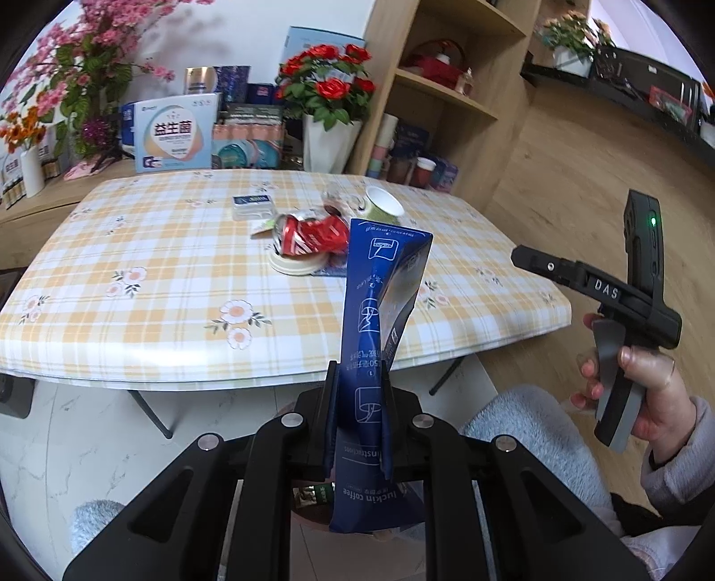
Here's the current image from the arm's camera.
**Depth reading at the point at <134, 259>? Reply in plain English.**
From the viewpoint of this photo, the point at <134, 259> is 30.9 centimeters away.

**Report the depth value at the point at <434, 89>. Reply in plain English.**
From the lens, the point at <434, 89> is about 61.9 centimeters away.

**Does the point at <489, 330> appear deeper in the image than the point at <319, 414>?**
Yes

**For the log: distance between the point at <434, 89> and the point at <328, 264>? Reply in plain English.**
Measured point to point, the point at <434, 89> and the point at <328, 264> are 67.2 centimeters apart.

